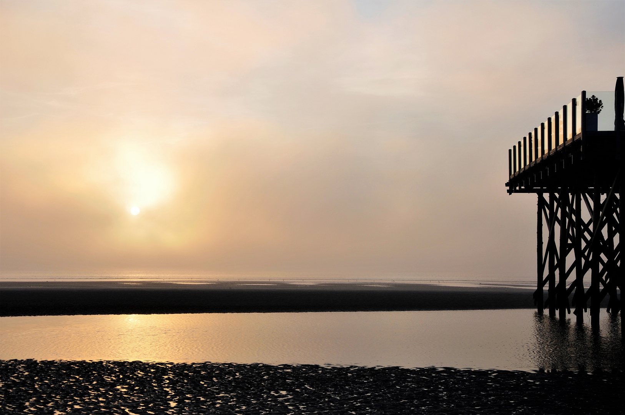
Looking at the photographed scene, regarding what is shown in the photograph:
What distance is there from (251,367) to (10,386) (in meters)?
5.76

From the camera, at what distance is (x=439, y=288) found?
6444 cm

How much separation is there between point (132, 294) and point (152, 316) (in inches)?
799

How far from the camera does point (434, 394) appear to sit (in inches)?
464

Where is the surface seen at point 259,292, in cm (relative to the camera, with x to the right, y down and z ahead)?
(-518, 825, 5338)

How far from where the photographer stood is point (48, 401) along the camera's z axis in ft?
36.3

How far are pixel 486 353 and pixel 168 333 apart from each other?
1254cm

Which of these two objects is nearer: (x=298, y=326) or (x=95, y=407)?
(x=95, y=407)

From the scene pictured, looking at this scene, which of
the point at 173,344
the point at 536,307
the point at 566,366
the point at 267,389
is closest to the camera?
the point at 267,389

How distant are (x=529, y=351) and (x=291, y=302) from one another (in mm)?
24296

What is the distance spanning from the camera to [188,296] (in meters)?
46.8

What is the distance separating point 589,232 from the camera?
28.2 metres

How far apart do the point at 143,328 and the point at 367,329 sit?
9.92 m

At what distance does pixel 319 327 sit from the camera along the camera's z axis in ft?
80.4

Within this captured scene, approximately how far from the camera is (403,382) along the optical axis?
42.7 ft

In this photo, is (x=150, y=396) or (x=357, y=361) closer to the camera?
(x=150, y=396)

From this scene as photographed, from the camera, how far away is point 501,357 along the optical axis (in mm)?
16359

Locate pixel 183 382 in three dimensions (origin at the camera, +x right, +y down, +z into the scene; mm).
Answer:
(-3039, 4123, 12891)

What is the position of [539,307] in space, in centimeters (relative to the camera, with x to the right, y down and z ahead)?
(1317, 579, 3183)

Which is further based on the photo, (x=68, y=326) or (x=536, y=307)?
(x=536, y=307)

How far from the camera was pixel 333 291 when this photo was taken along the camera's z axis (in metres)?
55.2

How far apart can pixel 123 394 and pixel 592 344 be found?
51.3 ft

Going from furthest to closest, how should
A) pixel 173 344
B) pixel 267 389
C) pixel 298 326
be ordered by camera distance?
1. pixel 298 326
2. pixel 173 344
3. pixel 267 389
